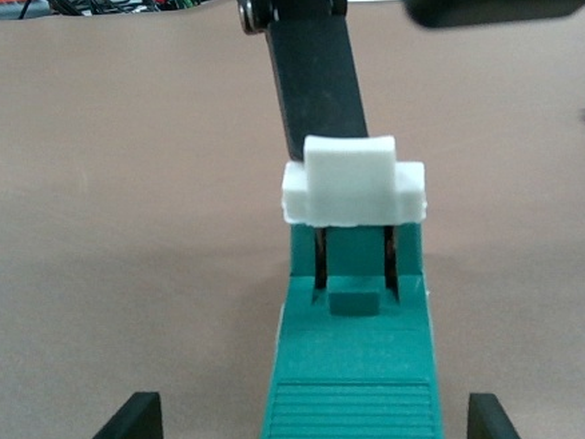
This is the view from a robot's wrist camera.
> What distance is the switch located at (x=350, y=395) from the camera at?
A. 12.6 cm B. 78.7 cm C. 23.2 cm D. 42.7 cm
A.
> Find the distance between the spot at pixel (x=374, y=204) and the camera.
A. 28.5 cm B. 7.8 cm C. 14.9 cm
C.
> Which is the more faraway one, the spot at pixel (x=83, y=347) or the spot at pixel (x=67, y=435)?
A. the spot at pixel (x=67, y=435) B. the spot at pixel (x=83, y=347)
B.
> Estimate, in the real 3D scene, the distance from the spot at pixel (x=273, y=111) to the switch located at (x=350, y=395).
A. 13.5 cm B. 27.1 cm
B.
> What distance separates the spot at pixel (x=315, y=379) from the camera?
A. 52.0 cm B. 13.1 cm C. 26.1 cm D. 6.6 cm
B.
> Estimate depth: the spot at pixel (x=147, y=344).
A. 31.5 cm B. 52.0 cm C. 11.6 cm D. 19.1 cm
D.
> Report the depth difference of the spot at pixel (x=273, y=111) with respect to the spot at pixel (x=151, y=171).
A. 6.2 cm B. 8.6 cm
A.
